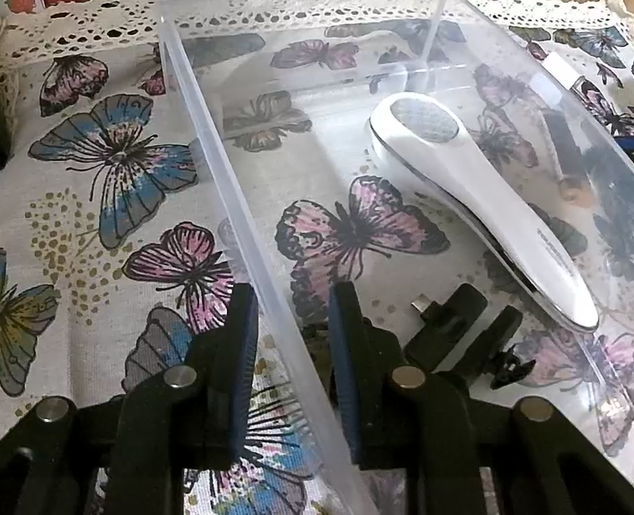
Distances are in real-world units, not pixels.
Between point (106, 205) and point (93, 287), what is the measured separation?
0.042 meters

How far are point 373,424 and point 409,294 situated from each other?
0.110 meters

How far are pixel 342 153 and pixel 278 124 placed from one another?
0.039 m

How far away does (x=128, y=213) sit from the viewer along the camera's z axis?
7.09 inches

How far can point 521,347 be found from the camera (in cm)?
17.4

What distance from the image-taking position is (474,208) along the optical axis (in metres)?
0.177

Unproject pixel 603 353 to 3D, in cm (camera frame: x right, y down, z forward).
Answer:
(14.3, 5.4, 17.4)

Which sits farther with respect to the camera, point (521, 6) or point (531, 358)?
point (521, 6)

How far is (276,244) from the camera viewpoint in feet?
0.602

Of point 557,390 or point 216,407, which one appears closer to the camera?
point 216,407

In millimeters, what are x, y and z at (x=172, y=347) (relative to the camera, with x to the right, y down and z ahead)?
(-55, 36, 155)

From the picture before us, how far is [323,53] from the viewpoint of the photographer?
0.682ft

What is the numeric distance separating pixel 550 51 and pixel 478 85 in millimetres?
185

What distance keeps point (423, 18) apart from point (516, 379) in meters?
0.190

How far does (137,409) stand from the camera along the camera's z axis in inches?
2.73

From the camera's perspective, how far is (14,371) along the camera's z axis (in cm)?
13.7

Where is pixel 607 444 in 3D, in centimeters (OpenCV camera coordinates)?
(13.6, 9.4, 15.2)

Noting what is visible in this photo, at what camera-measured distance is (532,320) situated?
18.1 cm

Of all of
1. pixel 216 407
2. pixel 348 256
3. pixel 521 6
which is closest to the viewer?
pixel 216 407

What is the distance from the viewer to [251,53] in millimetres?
184

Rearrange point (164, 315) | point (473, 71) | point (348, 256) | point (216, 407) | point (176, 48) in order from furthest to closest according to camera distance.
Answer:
point (473, 71) → point (348, 256) → point (164, 315) → point (176, 48) → point (216, 407)

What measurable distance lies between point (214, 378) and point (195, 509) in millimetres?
83
